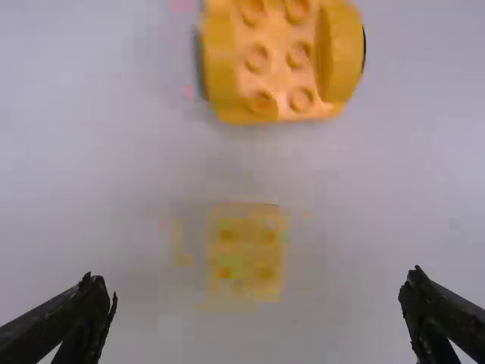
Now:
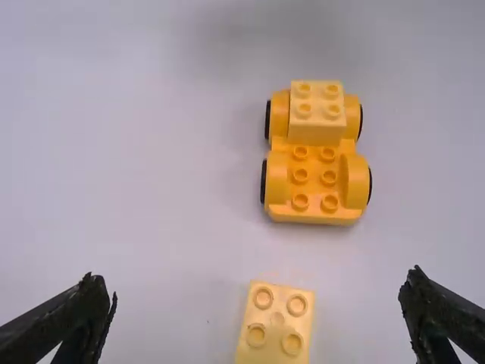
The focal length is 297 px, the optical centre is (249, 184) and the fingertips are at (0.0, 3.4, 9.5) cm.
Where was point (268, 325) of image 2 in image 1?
[237, 259]
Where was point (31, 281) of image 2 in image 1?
out of view
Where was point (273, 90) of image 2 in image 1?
out of view
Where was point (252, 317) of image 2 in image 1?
[219, 251]
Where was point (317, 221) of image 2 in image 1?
[284, 122]
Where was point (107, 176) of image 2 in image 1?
out of view
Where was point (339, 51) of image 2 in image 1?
out of view
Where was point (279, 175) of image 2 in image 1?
[225, 64]
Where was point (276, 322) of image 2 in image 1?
[245, 257]
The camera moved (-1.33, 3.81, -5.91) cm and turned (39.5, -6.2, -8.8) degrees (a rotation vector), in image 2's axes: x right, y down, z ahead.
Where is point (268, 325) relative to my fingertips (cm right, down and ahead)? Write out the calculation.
Same point in image 1: (237, 259)
Lens distortion: small
Without the rotation = (237, 259) rotated by (-39.5, 6.2, 8.8) degrees = (232, 584)
Parallax in y = 584 − 325 = 259 px
Pixels from centre = 584 − 184 = 400 px
Depth = (focal length × move down − pixels from centre × move ahead) / parallax = (297 × 3.81 − 400 × (-5.91)) / 259 = (1131.57 − (-2364)) / 259 = 3495.57 / 259 = 13.5 cm
Right of the camera = (x − centre x) × depth / focal length = (268 − 249) × 13.5 / 297 = 0.9 cm
Down from the camera = (y − centre y) × depth / focal length = (325 − 184) × 13.5 / 297 = 6.4 cm
Offset = (right, down, depth) − fingertips = (0.9, 6.4, 13.5) − (0.0, 3.4, 9.5) = (0.9, 3.0, 4.0) cm
Between the fingers? no
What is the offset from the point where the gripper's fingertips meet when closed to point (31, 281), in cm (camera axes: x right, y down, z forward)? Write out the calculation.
Same point in image 1: out of view, so can't triangulate
Depth by eye ≈ 16.9 cm
Right of the camera ≈ -12.6 cm
Down from the camera ≈ 5.6 cm
Offset = (right, down, depth) − fingertips = (-12.6, 5.6, 16.9) − (0.0, 3.4, 9.5) = (-12.6, 2.2, 7.4) cm
Between the fingers? no
